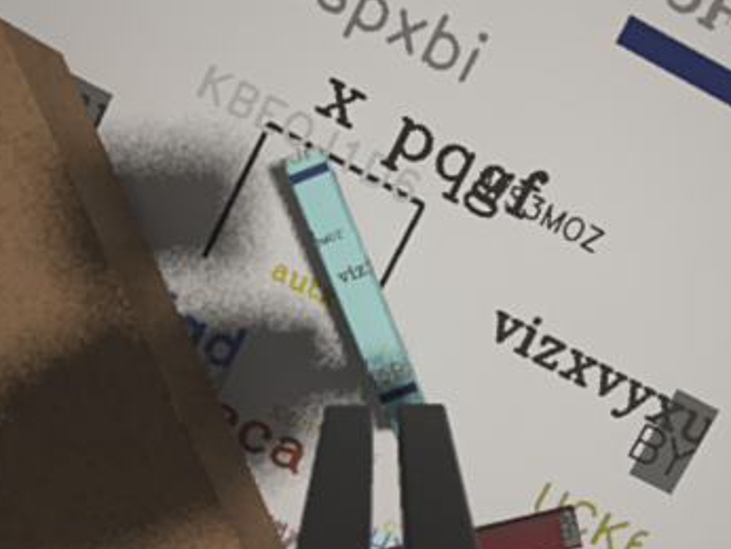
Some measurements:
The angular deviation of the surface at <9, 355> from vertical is 90 degrees.
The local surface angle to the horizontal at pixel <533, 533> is 0 degrees.
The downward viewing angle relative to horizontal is 86 degrees.
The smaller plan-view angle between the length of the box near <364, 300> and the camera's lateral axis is 68 degrees.
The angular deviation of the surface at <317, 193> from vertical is 90 degrees.
